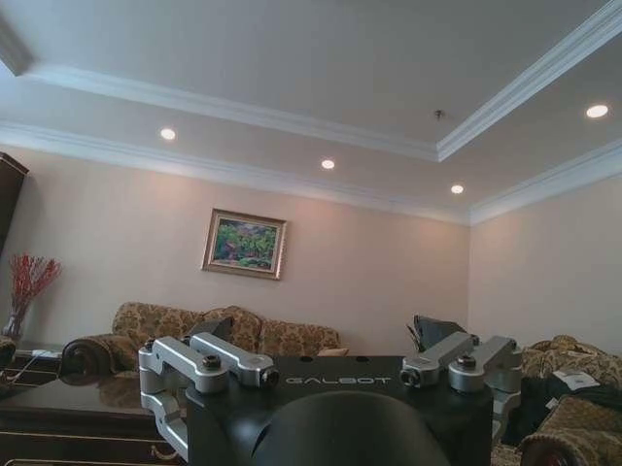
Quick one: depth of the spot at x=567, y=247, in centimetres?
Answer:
311 cm
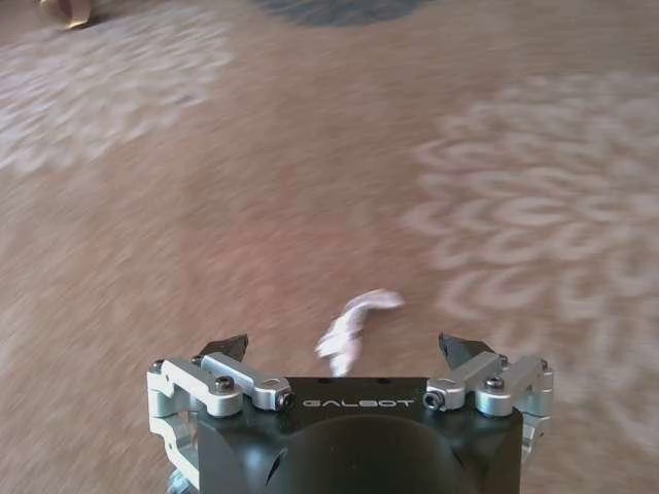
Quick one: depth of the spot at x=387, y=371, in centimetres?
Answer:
34 cm
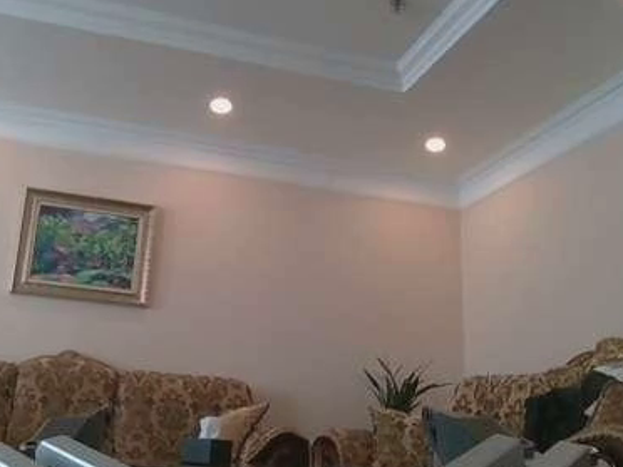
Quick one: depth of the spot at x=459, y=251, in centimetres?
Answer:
474 cm
